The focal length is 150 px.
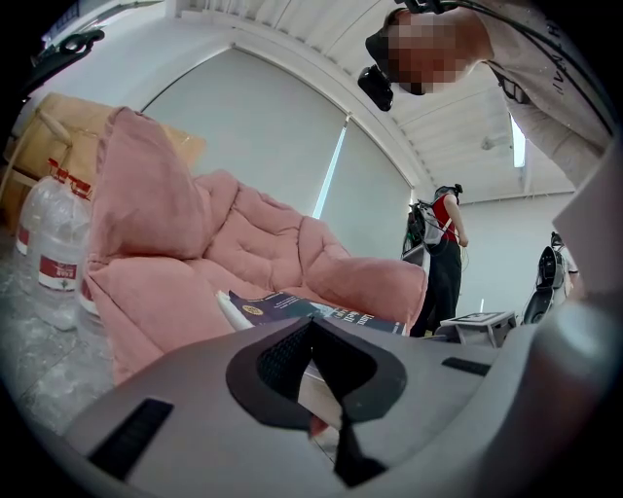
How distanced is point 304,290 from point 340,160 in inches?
55.07

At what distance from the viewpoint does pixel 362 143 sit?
1564mm

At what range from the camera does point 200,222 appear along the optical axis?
0.230m

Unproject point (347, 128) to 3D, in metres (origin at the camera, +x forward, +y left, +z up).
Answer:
(1.433, -0.432, 1.400)

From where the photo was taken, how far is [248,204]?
1.947ft

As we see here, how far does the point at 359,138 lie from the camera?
1540 millimetres

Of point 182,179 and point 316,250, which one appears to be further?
point 316,250

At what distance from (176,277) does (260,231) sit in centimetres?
48.7

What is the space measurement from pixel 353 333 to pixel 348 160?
1678mm

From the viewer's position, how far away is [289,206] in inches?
29.70

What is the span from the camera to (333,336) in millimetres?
79

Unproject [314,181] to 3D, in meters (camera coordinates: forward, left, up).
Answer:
(1.180, -0.038, 0.558)

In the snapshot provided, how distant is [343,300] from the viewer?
0.341 metres

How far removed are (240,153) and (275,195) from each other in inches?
15.83

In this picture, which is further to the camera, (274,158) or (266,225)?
(274,158)

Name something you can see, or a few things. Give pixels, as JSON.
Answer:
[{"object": "person", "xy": [442, 263]}, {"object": "cushion", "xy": [155, 292]}, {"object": "book", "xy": [292, 309]}]

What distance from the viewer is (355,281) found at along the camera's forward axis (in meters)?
0.332

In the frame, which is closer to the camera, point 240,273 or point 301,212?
point 240,273
